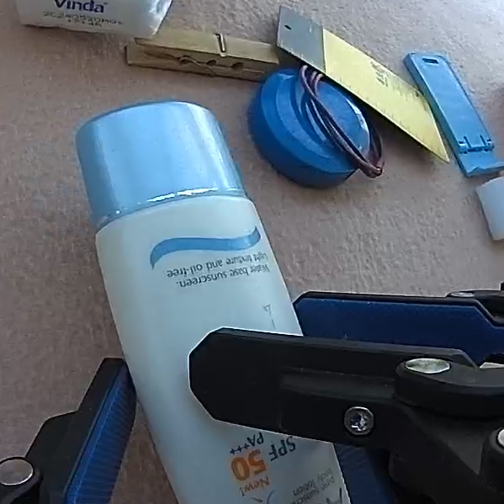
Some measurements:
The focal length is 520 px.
### Scanning the photo bottom row first and moving up, which gets encountered later, the pale blue cap at pixel (x=143, y=154) or the bottle at pixel (x=185, y=252)?
A) the pale blue cap
B) the bottle
A

### If a loop walks image rows from top to bottom, which of the bottle at pixel (x=185, y=252) or the pale blue cap at pixel (x=143, y=154) does it hit first?
A) the pale blue cap
B) the bottle
A

